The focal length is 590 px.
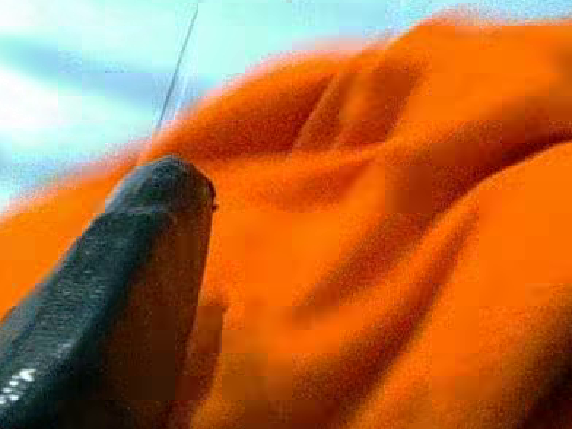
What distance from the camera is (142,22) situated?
0.263m

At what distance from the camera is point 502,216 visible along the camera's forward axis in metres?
0.079

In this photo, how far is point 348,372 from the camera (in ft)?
0.266

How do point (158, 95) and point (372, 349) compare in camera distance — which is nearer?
point (372, 349)

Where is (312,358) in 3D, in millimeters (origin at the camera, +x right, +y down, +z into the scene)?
(4, 20, 84)

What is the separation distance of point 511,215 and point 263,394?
43 millimetres

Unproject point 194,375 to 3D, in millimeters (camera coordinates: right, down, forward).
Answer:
(-14, 25, 94)

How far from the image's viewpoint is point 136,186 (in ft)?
0.281

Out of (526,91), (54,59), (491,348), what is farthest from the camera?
(54,59)

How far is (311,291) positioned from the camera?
0.093 meters

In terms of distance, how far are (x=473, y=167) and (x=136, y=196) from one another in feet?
0.169

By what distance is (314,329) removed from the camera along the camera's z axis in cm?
8.8

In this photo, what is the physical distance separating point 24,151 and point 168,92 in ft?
0.206

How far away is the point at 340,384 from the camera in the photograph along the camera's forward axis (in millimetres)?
81

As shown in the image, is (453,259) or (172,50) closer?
(453,259)

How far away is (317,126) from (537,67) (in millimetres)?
51

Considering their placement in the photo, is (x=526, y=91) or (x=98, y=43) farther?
(x=98, y=43)

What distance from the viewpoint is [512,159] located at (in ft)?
0.301

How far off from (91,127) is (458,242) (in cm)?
17.0

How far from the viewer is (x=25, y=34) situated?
23.5 cm

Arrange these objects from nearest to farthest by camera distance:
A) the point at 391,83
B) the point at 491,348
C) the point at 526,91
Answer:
the point at 491,348 < the point at 526,91 < the point at 391,83

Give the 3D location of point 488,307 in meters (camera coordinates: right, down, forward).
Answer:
(0.025, 0.012, 0.071)
